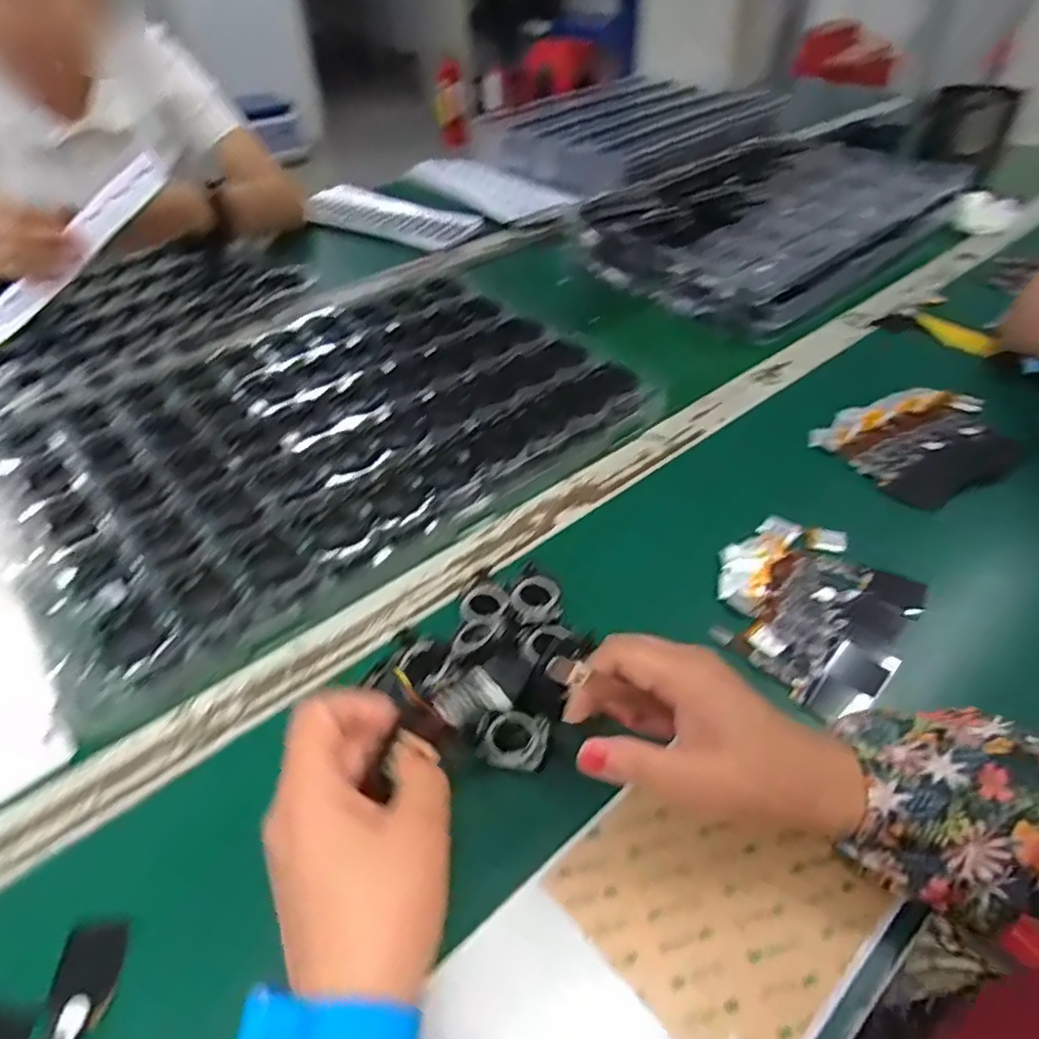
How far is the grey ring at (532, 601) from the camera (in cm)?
44.6
